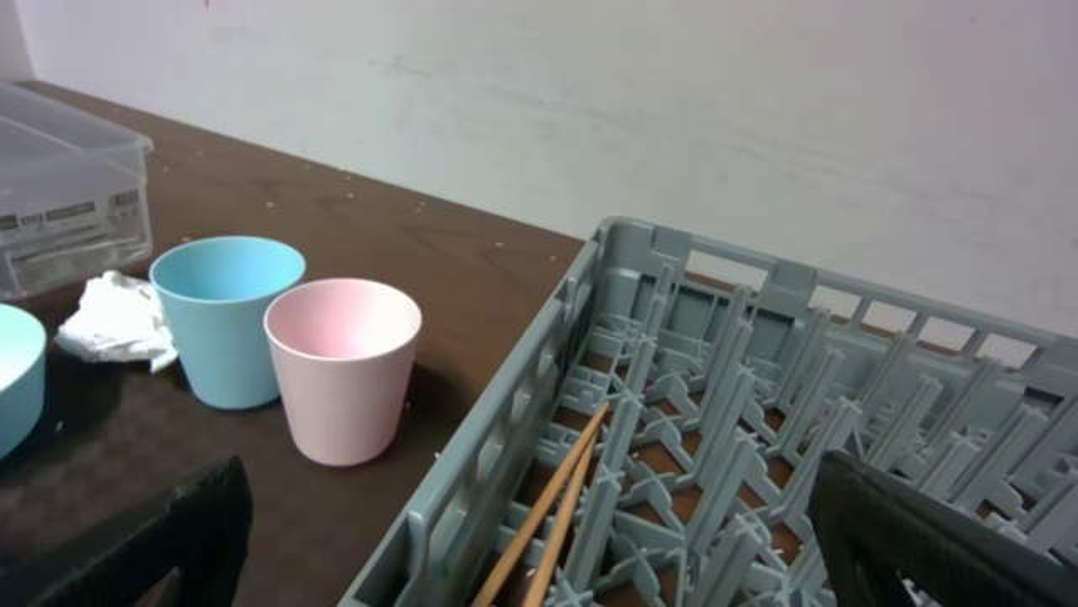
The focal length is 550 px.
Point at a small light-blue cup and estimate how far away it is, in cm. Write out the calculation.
Pixel: (219, 277)
Edges: (227, 236), (227, 408)
Span in pixels = 408 - 236 = 172 px
True span ≈ 10.2 cm
Depth = focal length · true span / span in pixels = 550 · 10.2 / 172 = 32.6 cm
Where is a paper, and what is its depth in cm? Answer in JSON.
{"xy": [118, 331], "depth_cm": 32.6}
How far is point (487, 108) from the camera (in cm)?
61.4
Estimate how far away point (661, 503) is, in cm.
29.7
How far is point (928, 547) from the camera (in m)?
0.067
